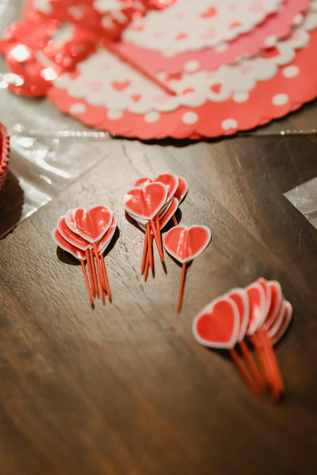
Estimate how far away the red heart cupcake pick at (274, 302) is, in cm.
46.3
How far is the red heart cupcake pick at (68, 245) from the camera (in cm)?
50.5
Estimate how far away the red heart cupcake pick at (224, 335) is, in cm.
46.7
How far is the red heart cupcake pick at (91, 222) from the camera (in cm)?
51.0
